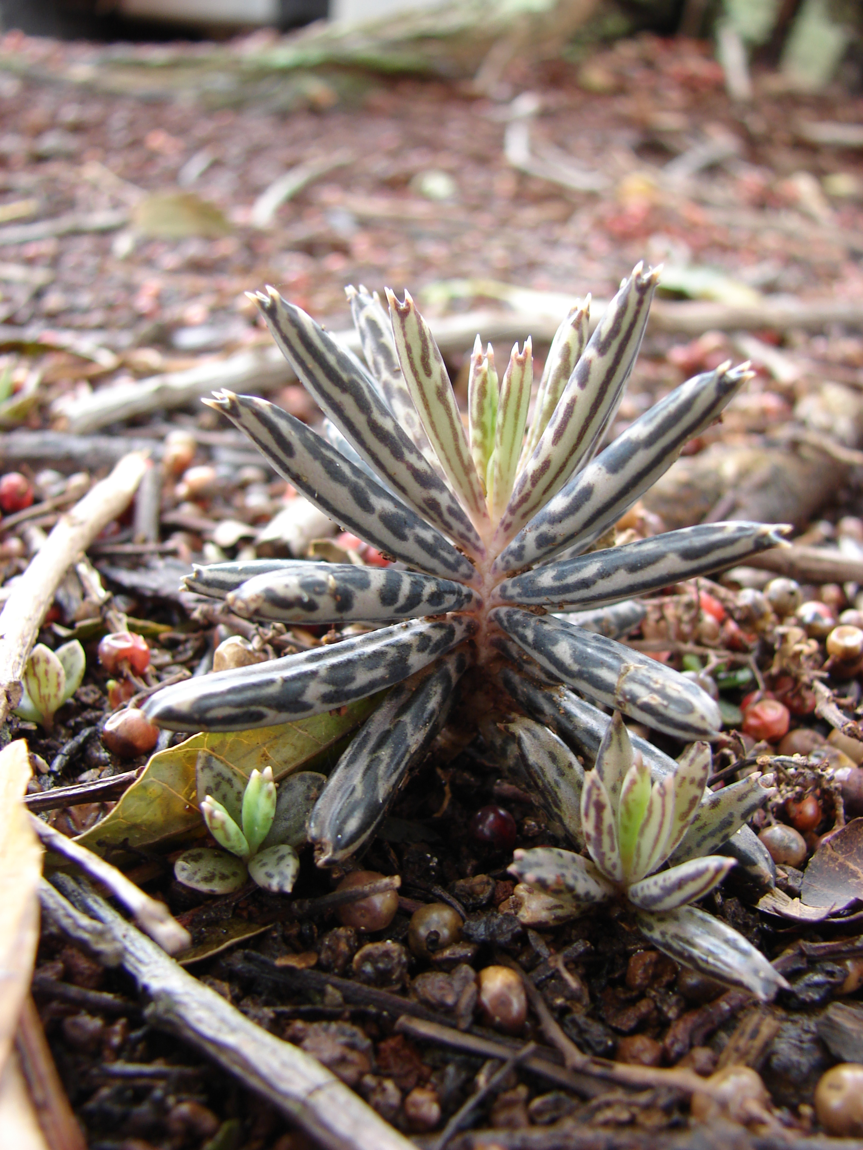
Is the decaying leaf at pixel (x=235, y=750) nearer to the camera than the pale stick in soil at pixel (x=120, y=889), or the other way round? The pale stick in soil
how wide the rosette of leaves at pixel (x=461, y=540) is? ~0.083 meters
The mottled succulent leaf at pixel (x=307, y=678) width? ~0.007 meters
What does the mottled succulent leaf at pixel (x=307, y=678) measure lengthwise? ~0.040 meters
